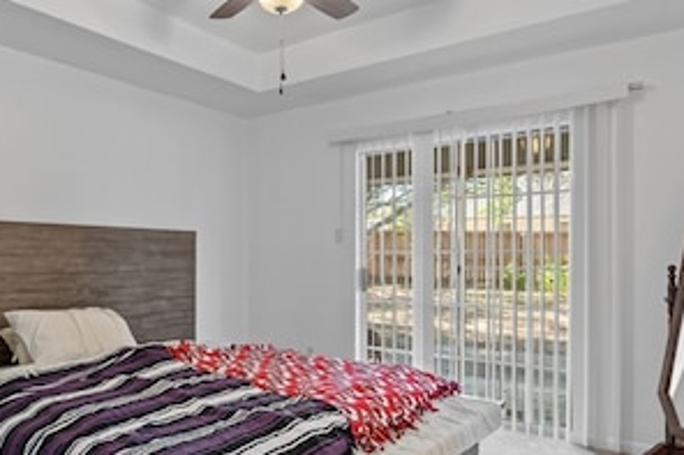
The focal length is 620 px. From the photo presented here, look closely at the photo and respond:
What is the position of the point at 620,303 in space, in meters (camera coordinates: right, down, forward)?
(1.56, 0.46, 4.00)

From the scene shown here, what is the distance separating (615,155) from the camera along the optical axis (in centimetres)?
402

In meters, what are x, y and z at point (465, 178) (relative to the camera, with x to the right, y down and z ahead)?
(0.79, -0.32, 4.50)

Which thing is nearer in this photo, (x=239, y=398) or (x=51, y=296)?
(x=239, y=398)

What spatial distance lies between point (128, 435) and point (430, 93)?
3348mm

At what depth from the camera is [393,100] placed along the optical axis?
4769 millimetres

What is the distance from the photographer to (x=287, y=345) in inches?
205

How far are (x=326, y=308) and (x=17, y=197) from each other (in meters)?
2.52

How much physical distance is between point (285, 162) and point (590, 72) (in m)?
2.28

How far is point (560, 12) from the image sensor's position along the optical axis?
3.61m

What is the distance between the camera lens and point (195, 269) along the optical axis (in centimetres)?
472

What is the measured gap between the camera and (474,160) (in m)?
4.47

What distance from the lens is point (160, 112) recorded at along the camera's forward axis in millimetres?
4552

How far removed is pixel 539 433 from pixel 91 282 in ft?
9.82

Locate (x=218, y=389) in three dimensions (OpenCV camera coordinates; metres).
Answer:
(-0.55, 0.70, 2.63)

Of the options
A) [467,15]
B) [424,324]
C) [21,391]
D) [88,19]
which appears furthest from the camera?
[424,324]

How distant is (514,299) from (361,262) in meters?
1.17

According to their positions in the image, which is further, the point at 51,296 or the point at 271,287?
the point at 271,287

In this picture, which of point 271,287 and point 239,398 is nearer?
point 239,398

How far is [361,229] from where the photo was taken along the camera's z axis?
497 cm

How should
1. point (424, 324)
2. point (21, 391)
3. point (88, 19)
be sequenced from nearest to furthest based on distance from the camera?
1. point (21, 391)
2. point (88, 19)
3. point (424, 324)

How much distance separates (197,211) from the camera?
487 centimetres

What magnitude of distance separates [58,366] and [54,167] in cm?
145
